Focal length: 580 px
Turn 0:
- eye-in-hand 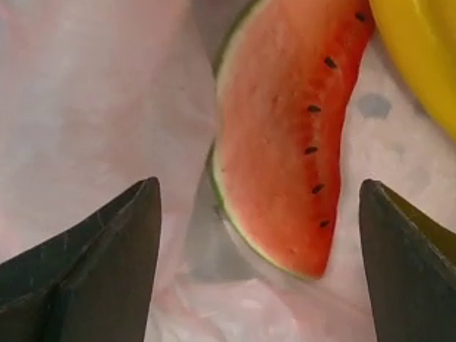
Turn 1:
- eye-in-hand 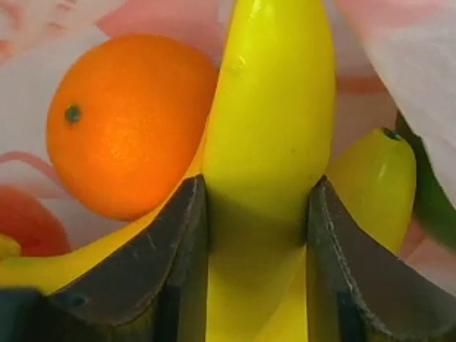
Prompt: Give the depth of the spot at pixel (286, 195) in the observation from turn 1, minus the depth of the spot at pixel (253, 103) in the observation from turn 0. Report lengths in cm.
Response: -12.1

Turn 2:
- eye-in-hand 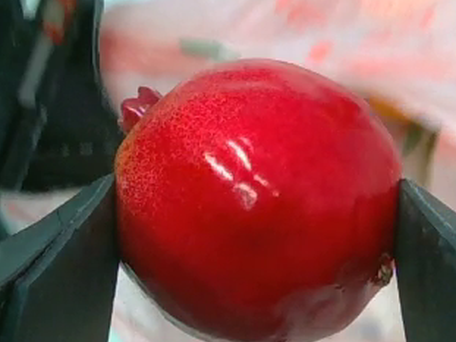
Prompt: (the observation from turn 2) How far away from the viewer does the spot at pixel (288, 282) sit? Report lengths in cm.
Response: 11.7

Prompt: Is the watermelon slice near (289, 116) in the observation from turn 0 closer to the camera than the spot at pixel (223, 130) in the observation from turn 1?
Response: No

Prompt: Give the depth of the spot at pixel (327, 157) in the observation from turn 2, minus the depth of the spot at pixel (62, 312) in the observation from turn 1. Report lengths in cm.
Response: 7.6

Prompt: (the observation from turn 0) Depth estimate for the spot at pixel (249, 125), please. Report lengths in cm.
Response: 25.6

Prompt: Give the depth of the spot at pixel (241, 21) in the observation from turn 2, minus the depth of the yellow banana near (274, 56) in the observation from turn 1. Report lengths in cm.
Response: 14.8

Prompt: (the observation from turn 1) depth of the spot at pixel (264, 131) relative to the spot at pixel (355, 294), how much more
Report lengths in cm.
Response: 5.1

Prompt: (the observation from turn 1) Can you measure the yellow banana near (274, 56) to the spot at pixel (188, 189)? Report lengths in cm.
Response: 3.6

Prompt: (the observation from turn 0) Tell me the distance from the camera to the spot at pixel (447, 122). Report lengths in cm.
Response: 22.6

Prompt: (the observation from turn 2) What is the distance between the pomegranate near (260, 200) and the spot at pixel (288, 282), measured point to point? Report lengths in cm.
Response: 1.8

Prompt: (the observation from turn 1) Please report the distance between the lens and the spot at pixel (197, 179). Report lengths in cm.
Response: 14.2

